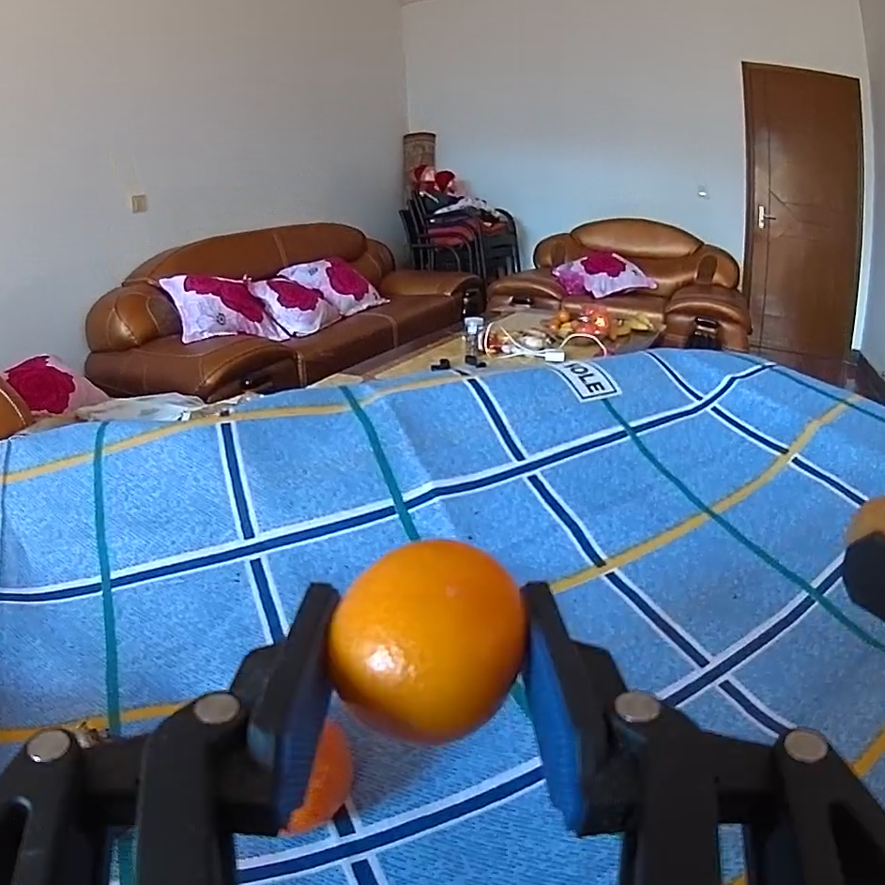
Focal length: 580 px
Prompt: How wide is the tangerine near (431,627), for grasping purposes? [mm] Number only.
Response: 34

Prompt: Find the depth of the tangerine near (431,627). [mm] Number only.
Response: 93

